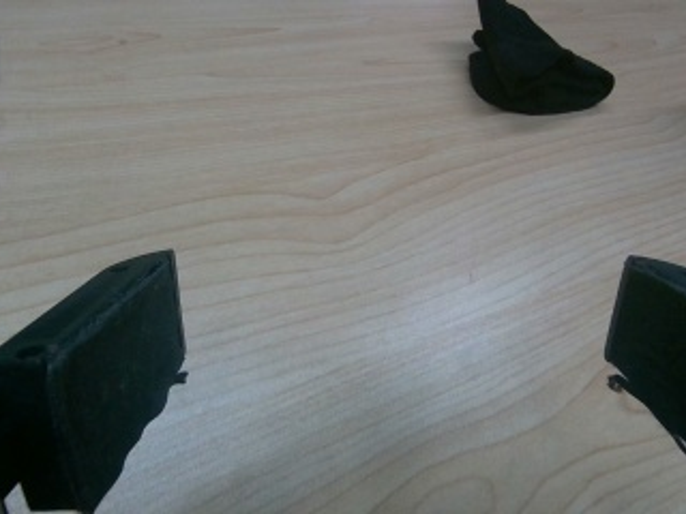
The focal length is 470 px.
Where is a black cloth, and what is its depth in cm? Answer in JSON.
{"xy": [532, 80], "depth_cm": 23.7}
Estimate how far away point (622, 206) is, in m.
0.213
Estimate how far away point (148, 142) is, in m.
0.201
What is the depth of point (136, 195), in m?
0.178
